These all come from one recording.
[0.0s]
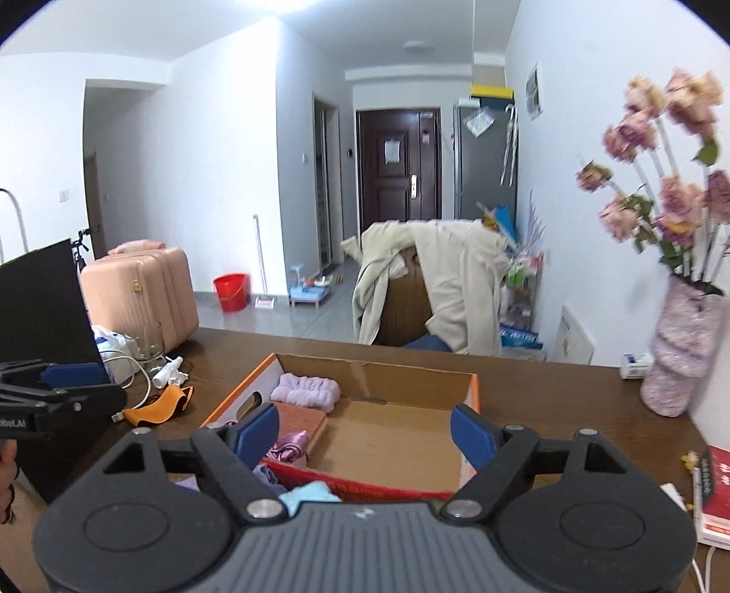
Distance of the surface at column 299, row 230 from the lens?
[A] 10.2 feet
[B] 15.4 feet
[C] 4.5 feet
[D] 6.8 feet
A
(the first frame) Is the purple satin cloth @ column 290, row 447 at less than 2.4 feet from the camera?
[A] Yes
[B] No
A
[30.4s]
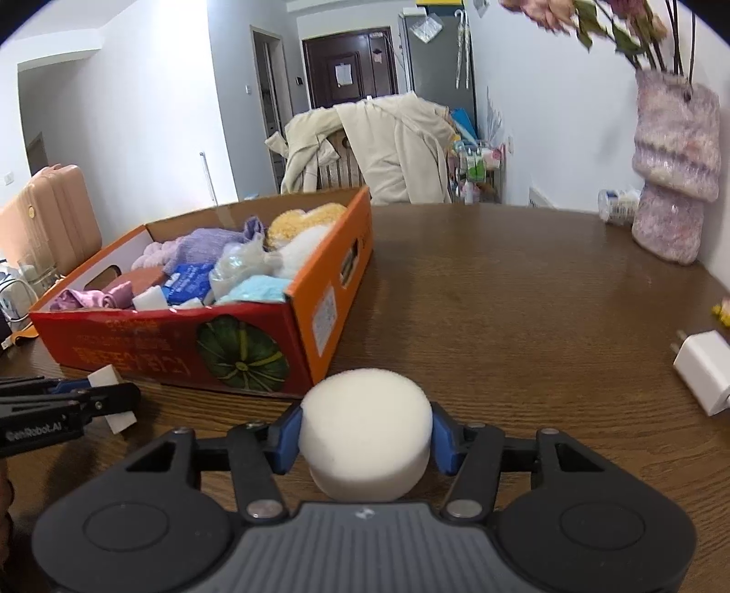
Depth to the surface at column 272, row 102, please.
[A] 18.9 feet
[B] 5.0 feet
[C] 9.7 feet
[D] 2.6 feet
C
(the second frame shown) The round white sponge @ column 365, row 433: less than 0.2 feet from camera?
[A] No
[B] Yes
A
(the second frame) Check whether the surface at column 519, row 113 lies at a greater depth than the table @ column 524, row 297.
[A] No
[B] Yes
B
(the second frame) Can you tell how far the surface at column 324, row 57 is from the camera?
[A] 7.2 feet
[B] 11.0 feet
B
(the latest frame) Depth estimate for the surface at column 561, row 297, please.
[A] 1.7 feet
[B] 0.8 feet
B
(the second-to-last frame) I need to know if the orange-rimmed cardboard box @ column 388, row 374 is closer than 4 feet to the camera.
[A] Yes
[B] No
A
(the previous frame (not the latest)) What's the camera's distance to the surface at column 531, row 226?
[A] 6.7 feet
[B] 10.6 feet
A
